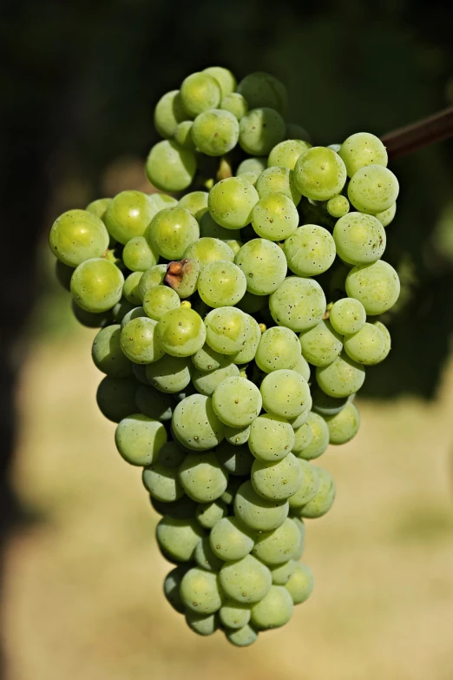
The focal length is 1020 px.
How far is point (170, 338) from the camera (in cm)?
24.6
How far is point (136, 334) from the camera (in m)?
0.254
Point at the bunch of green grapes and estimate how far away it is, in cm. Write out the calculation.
Position in the image: (236, 336)
Endpoints: (232, 640), (249, 75)
Apparent size = √((249 - 232)² + (640 - 75)²) = 565 px
Actual size ≈ 15.0 cm
Distance = focal length · actual size / apparent size = 1020 · 15.0 / 565 = 27.1 cm
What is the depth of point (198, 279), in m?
0.256
